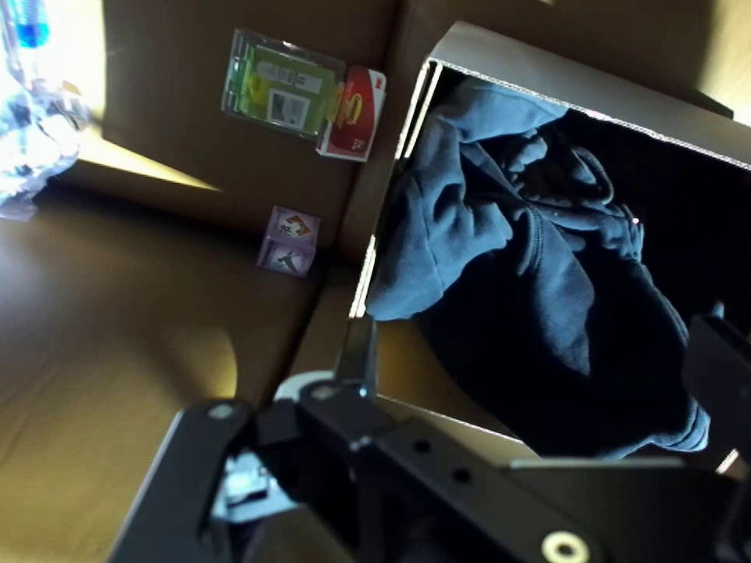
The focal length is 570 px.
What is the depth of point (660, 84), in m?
0.667
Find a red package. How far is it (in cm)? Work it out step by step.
Location: (358, 112)
Endpoints: (340, 158), (369, 70)
Size in the image = √((369 - 340)² + (158 - 70)²) = 93 px
True size ≈ 11.2 cm
Depth = focal length × true size / size in the image = 570 × 11.2 / 93 = 68.6 cm
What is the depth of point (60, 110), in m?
0.666
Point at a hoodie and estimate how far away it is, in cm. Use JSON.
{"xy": [487, 234], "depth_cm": 45.9}
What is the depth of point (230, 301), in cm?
67.4
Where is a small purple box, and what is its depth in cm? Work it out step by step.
Location: (290, 242)
Endpoints: (281, 272), (299, 212)
Size in the image = √((299 - 281)² + (272 - 212)²) = 63 px
True size ≈ 8.3 cm
Depth = focal length × true size / size in the image = 570 × 8.3 / 63 = 75.1 cm
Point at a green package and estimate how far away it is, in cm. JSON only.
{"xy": [283, 91], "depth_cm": 66.4}
